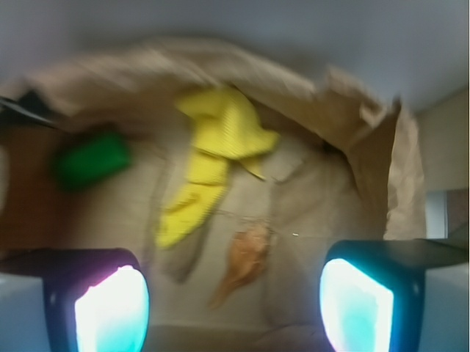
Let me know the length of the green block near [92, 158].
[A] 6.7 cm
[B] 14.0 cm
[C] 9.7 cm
A
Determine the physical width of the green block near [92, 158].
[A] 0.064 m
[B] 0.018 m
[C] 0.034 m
C
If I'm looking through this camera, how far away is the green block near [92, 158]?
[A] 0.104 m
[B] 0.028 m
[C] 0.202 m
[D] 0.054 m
C
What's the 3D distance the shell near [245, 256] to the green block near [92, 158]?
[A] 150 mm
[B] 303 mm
A
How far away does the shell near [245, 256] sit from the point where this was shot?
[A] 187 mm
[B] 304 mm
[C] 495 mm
A
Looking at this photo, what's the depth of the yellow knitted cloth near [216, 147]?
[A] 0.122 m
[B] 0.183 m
B
